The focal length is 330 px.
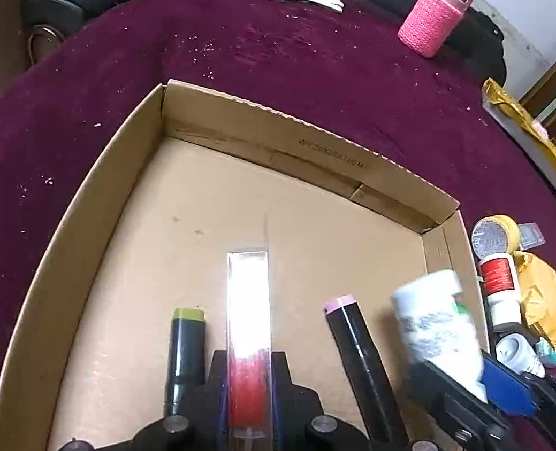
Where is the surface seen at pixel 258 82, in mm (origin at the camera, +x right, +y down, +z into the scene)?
(-14, -122, 261)

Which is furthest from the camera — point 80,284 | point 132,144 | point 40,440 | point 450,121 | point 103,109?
point 450,121

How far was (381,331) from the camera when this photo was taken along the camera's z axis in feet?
0.549

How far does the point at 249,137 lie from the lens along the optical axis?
18.3 centimetres

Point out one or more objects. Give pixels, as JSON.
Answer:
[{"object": "red spool", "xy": [249, 341]}]

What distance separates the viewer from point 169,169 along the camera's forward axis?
17.0 centimetres

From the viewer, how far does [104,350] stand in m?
0.110

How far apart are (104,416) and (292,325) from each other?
0.093m

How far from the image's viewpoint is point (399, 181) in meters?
0.197

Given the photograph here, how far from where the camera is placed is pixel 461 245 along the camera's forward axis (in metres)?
0.193

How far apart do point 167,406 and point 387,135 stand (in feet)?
0.920

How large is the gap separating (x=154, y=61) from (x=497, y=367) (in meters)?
0.302

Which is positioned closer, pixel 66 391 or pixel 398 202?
pixel 66 391

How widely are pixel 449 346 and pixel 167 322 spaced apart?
119 mm

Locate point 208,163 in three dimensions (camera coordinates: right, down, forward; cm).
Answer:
(-3.9, -3.6, 18.3)

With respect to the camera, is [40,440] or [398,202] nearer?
[40,440]

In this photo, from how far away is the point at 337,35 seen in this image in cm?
39.9

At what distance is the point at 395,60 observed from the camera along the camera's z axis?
1.411 feet
